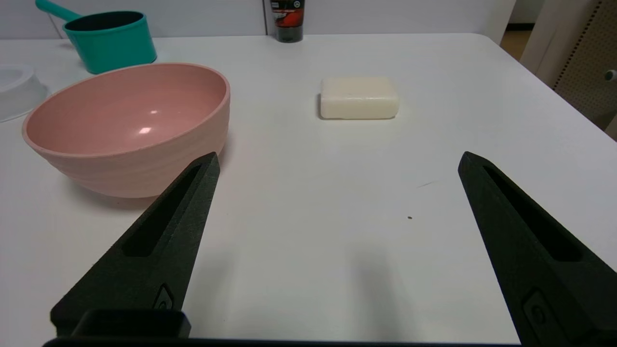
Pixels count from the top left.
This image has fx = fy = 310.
What's your best estimate of how long the pale soap bar is?
A) 5.6 cm
B) 8.6 cm
-> B
How far apart are the pale soap bar near column 359, row 97 and the pink bowl near column 127, row 127 in real space, point to point?
A) 23.8 cm
B) 10.9 cm
-> A
